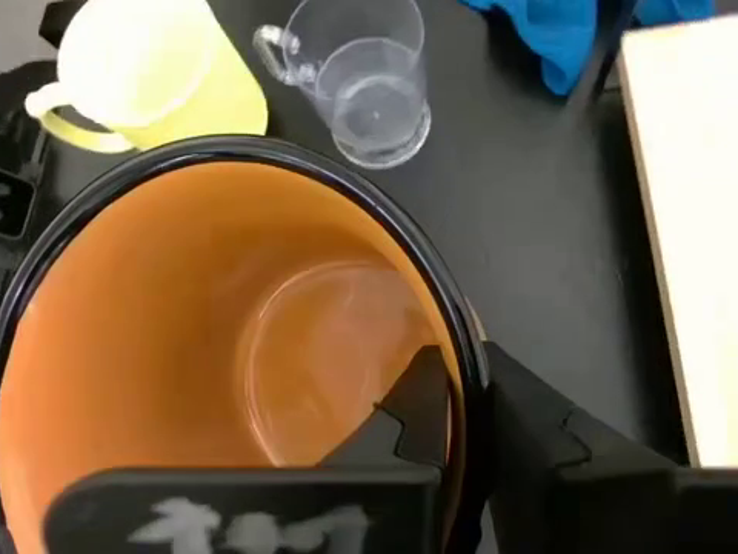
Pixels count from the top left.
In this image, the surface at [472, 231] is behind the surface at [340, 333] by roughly 15.7 centimeters.
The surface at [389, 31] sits 29.6 centimeters from the camera.
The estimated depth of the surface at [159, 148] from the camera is 11.2 centimeters.
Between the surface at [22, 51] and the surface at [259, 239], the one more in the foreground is the surface at [259, 239].
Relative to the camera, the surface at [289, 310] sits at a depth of 15.6 centimeters.
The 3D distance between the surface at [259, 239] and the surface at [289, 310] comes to 2.8 centimeters.
